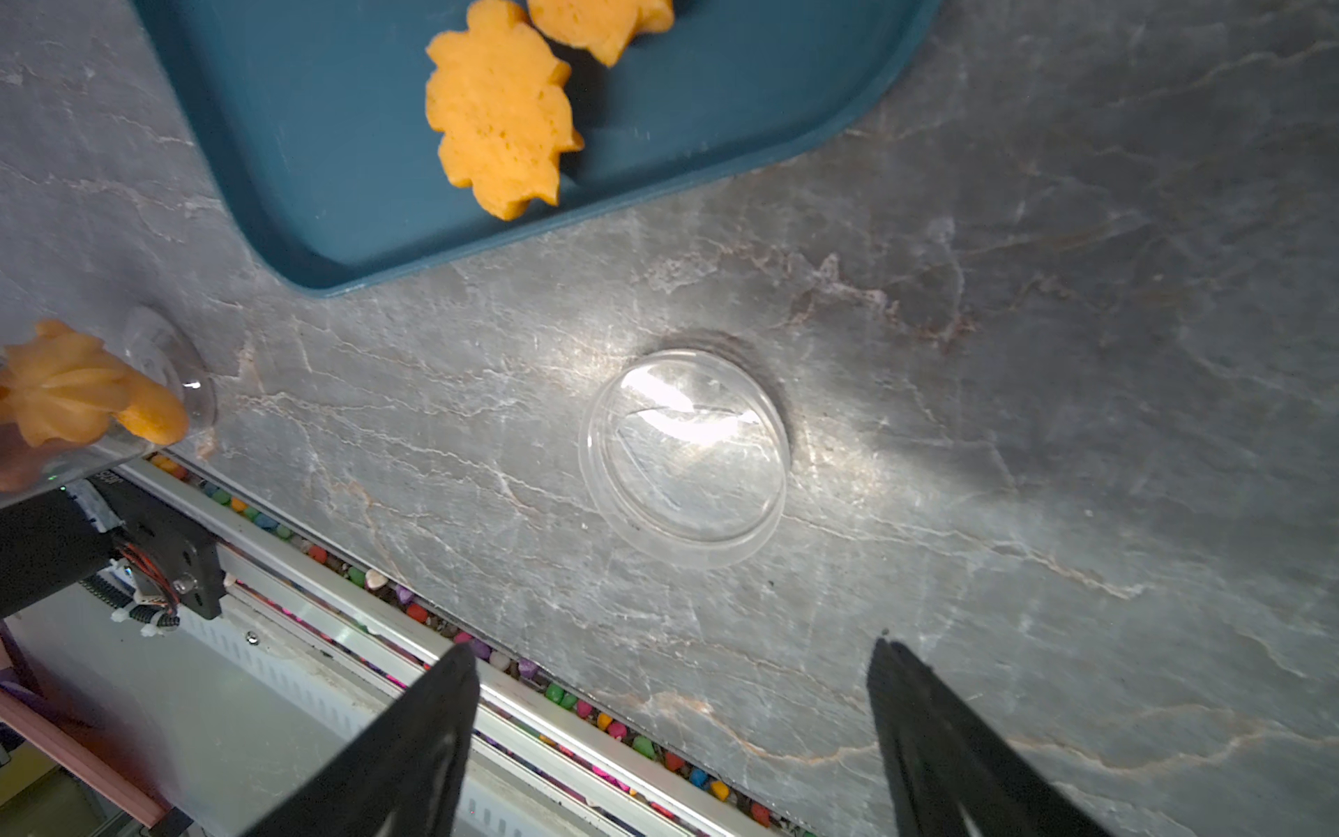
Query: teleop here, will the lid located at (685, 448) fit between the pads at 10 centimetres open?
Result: yes
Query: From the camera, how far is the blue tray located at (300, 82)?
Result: 14.7 centimetres
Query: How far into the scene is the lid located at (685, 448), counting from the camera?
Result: 14.9 centimetres
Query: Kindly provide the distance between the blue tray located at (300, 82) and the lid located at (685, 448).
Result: 16.2 centimetres
